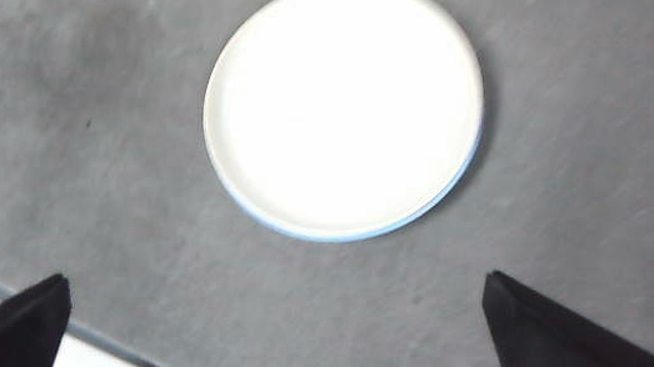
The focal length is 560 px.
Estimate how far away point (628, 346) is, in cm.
8.9
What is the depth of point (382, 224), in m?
0.38
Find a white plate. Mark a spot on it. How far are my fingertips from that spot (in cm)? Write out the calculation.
Where the fingertips would meet: at (280, 290), depth ≈ 12.3 cm
White plate: at (343, 114), depth ≈ 44.0 cm
Forward = object depth - fingertip depth = 44.0 - 12.3 = 31.7 cm
Right of the fingertips ≈ 5.1 cm
Down from the fingertips ≈ -6.2 cm
Distance = sqrt(forward^2 + right^2 + down^2) = sqrt(31.7^2 + 5.1^2 + (-6.2)^2) = 32.7 cm
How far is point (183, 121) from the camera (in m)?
0.47
